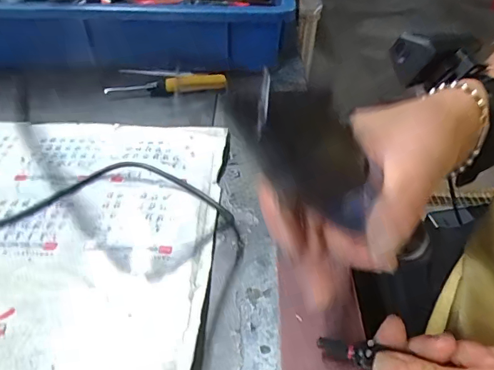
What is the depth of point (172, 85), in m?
0.44
